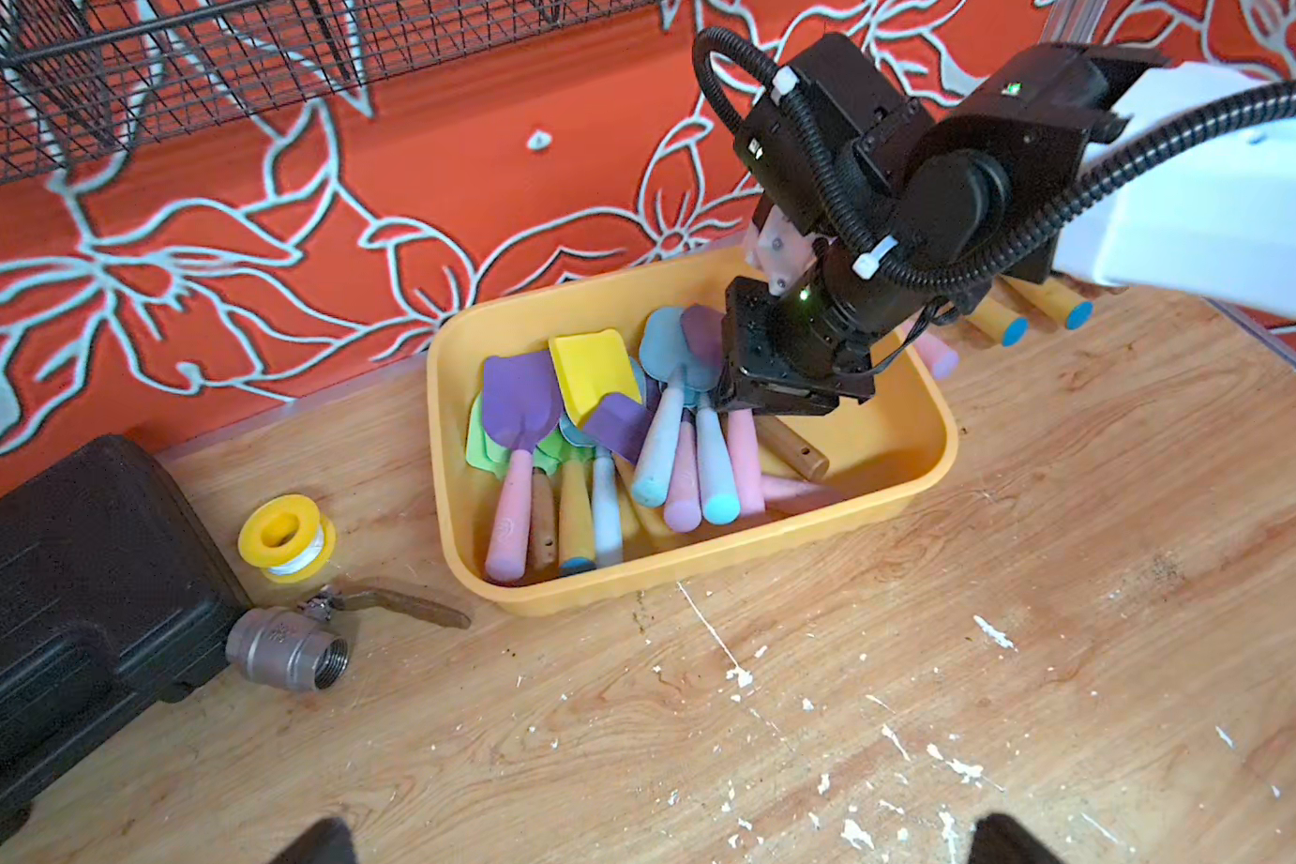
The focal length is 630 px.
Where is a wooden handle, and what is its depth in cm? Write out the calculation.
Pixel: (779, 440)
Edge pixels: (755, 419), (824, 475)
Size in pixels = sqrt((824 - 755)**2 + (475 - 419)**2) = 89 px
Actual size ~ 6.7 cm
Distance = focal length * actual size / size in pixels = 630 * 6.7 / 89 = 47.4 cm
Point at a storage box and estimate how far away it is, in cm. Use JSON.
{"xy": [892, 440], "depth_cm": 49.6}
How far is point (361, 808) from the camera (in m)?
0.389
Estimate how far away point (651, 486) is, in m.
0.429
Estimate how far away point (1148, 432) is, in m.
0.510
